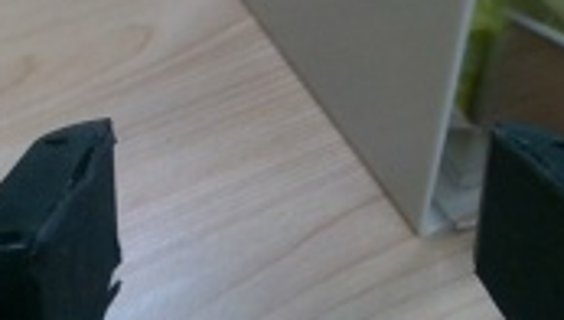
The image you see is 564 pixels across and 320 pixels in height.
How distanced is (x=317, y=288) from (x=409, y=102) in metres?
0.057

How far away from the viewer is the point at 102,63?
0.772 feet

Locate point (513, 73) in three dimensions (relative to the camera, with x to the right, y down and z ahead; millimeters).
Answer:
(57, -21, 178)

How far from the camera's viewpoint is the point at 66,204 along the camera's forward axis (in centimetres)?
7.8

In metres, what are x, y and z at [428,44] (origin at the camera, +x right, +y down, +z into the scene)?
(0.036, -0.029, 0.179)

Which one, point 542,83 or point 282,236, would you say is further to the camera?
point 282,236

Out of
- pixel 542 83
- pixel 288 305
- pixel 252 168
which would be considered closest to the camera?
pixel 542 83

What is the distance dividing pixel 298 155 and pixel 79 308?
14.8 cm

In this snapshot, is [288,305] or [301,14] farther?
[301,14]

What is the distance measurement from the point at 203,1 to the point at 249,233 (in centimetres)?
9.8

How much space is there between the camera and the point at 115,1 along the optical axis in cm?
25.4

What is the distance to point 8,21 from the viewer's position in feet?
0.786

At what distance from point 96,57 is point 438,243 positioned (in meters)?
0.127

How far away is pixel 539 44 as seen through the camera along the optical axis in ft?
0.553

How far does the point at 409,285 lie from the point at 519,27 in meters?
0.078

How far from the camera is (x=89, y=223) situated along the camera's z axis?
0.086 meters

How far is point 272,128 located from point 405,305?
69 millimetres

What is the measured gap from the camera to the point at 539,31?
16.7cm

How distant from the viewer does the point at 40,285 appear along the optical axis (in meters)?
0.069

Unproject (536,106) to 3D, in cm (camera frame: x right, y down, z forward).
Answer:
(6.2, -1.3, 17.7)

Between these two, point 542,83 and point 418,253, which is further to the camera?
point 418,253

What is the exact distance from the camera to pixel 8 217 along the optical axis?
2.89 inches

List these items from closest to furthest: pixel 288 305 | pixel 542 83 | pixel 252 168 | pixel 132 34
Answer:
pixel 542 83 < pixel 288 305 < pixel 252 168 < pixel 132 34
